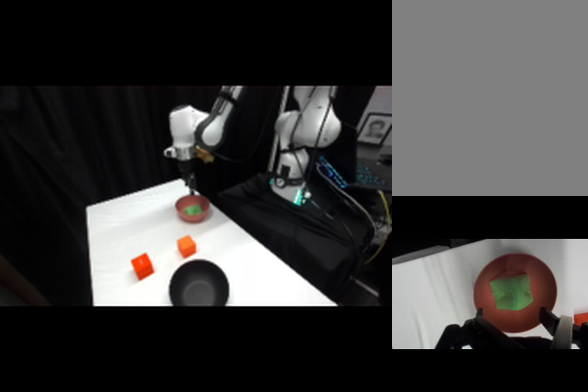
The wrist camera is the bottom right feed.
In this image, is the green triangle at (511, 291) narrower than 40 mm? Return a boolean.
false

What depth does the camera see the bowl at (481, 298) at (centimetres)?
about 25.1 cm

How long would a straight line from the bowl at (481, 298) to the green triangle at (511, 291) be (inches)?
about 2.8 in

